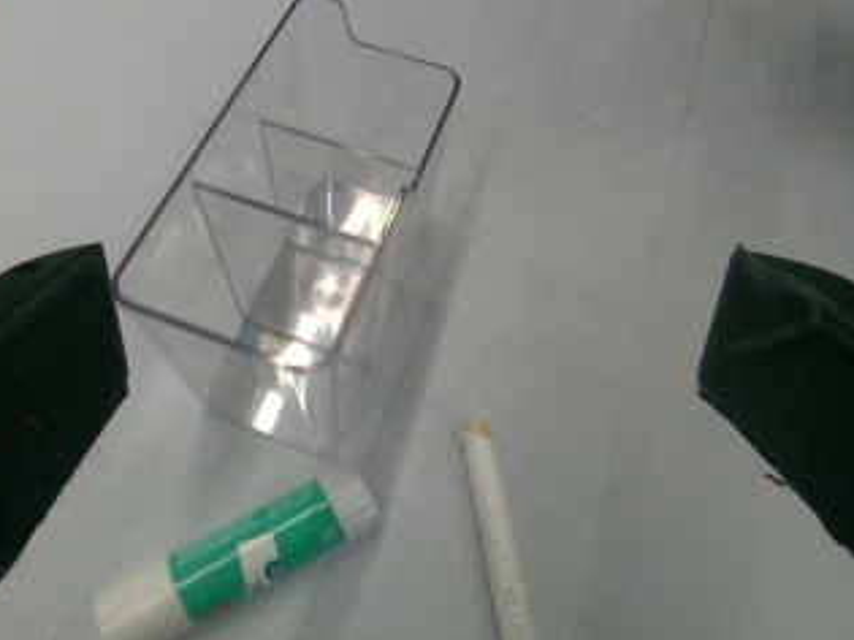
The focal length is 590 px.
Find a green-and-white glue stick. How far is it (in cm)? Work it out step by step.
Pixel: (174, 595)
Edge pixels: (206, 534), (241, 599)
Apparent size = sqrt((241 - 206)**2 + (599 - 534)**2) = 74 px
Real size ~ 2.4 cm
Distance = focal length * real size / apparent size = 590 * 2.4 / 74 = 19.1 cm
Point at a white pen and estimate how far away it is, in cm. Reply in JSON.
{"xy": [492, 519], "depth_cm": 21.7}
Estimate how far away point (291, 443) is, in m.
0.228
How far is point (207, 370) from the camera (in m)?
0.177
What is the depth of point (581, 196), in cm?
29.2
